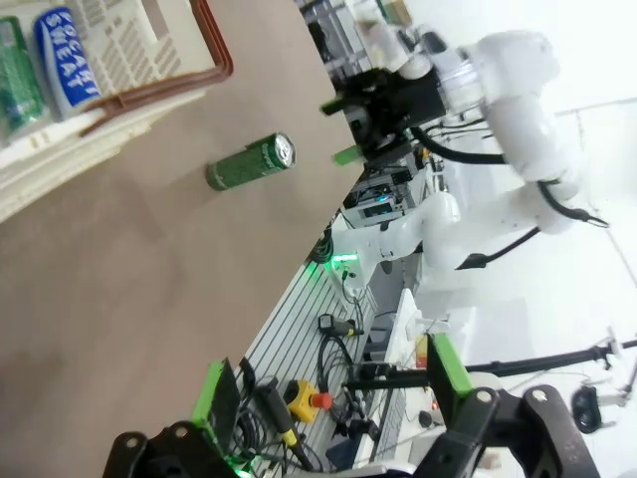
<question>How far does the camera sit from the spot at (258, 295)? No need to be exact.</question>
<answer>582mm</answer>
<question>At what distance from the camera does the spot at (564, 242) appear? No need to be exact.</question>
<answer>3367mm</answer>
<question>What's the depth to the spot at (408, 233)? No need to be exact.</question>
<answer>998mm</answer>
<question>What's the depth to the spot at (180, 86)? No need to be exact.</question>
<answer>226mm</answer>
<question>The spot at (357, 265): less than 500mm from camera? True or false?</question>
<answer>False</answer>
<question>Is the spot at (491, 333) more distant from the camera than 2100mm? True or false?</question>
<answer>False</answer>
